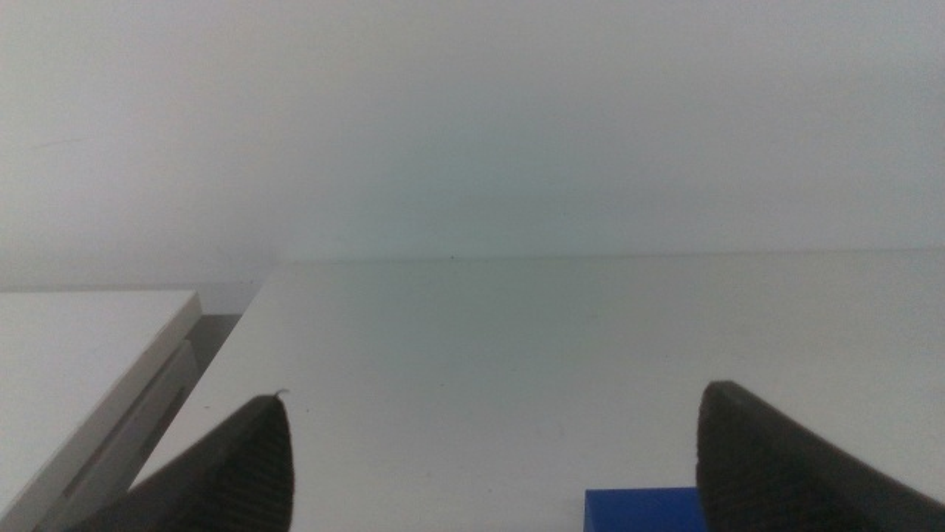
(1) Look at the blue block @ column 622, row 510. Is the white slab @ column 496, row 382 closer to the camera than that, or farther?
Solution: Farther.
(2) Which direction should the gripper move sideways to give the white slab @ column 496, row 382 a wide berth?
Solution: Left.
(3) Gripper fixed: must the blue block @ column 622, row 510 move left to align with it? Reply YES or NO.
Solution: YES.
(4) To increase the distance from the blue block @ column 622, row 510, which vertical direction in the image should the gripper take?
Solution: Up.
(5) The white slab @ column 496, row 382 remains still. In the picture, must the blue block @ column 622, row 510 travel down or up to get to it?
Solution: Up.
